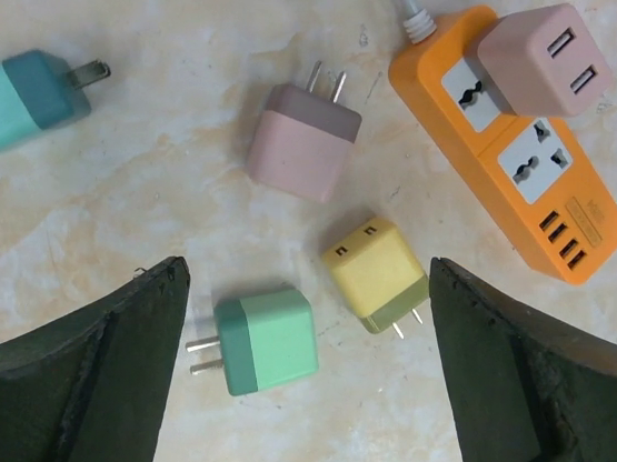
<question>Putting the orange power strip @ (517, 158) into the spot the pink plug @ (308, 128) currently occupies means moving it which way in the image, right or left? Format: JSON</question>
<answer>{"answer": "left"}</answer>
<question>Rotate the picture 270 degrees clockwise. Does the yellow plug @ (377, 272) end up below or above the green plug @ (266, 339)? Format: JSON</question>
<answer>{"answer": "above"}</answer>
<question>Hit the orange power strip @ (517, 158) sideways toward the nearest side edge of the frame. Which way is that, left or right? Format: JSON</question>
<answer>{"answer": "right"}</answer>
<question>If you convert top-origin pixel y to y-up coordinates using y' = height - y, which has the larger y', the yellow plug @ (377, 272) or the orange power strip @ (517, 158)? Format: JSON</question>
<answer>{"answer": "the orange power strip"}</answer>
